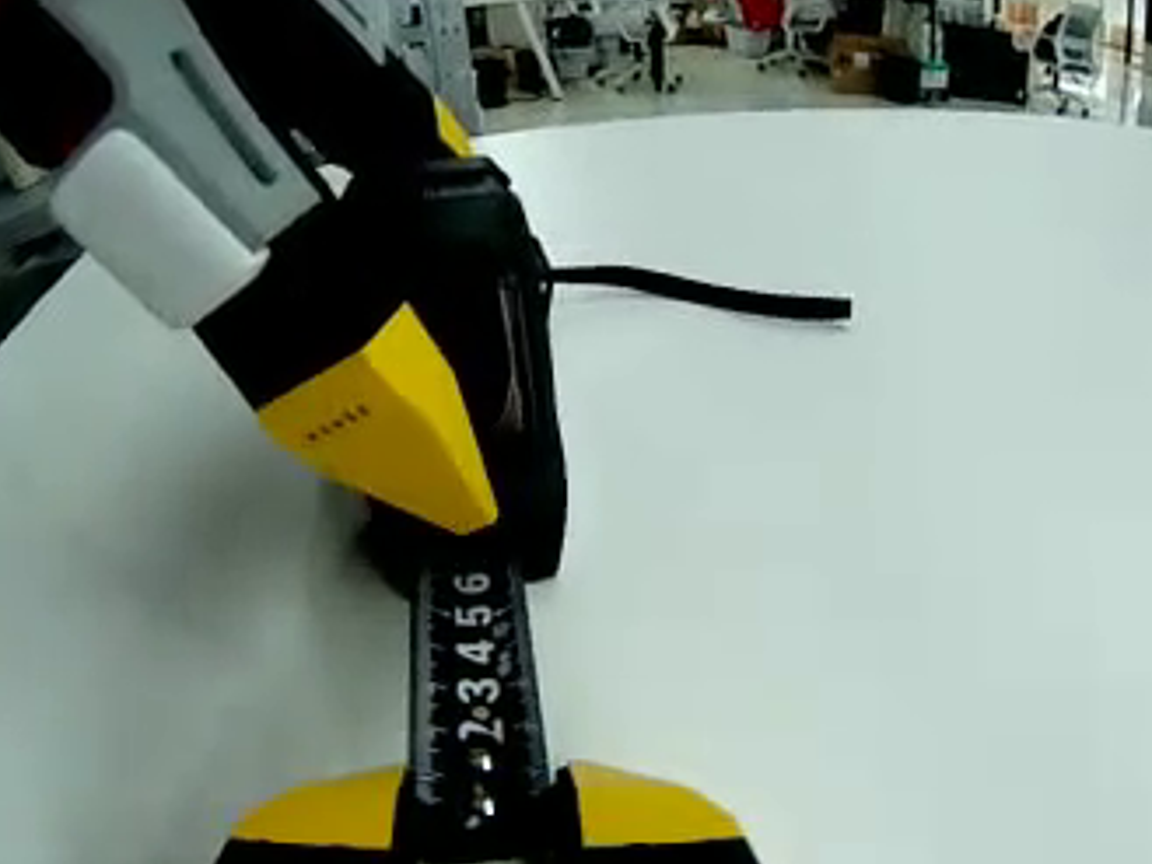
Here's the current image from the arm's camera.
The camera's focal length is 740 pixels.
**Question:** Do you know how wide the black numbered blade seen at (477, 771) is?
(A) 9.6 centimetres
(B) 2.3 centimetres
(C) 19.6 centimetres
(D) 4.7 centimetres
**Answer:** B

